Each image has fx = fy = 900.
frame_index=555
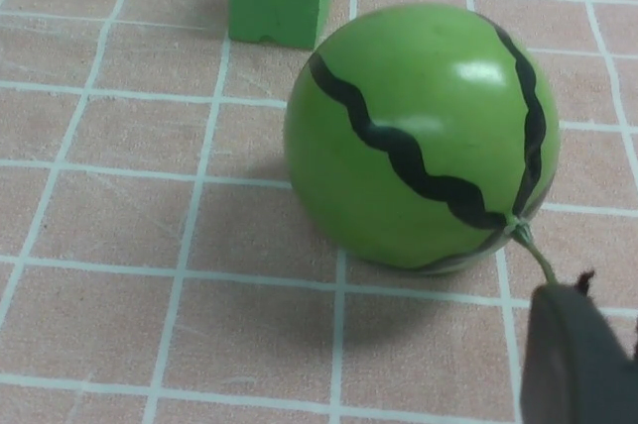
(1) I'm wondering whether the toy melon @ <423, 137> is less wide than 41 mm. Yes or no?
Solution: no
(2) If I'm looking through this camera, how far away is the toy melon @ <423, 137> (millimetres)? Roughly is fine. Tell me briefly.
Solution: 223 mm, roughly.
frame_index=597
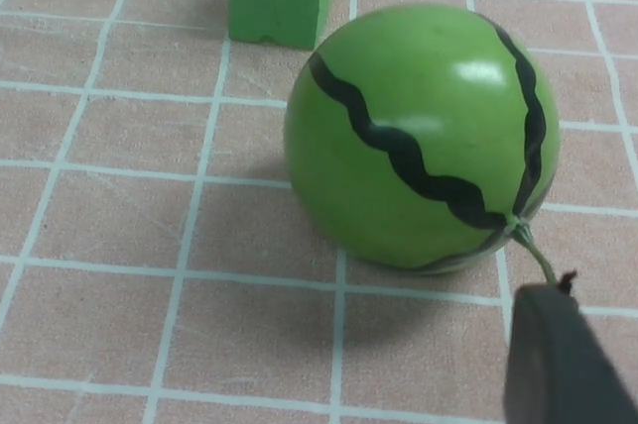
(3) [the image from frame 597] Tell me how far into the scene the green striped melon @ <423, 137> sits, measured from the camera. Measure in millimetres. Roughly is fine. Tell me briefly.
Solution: About 223 mm from the camera.
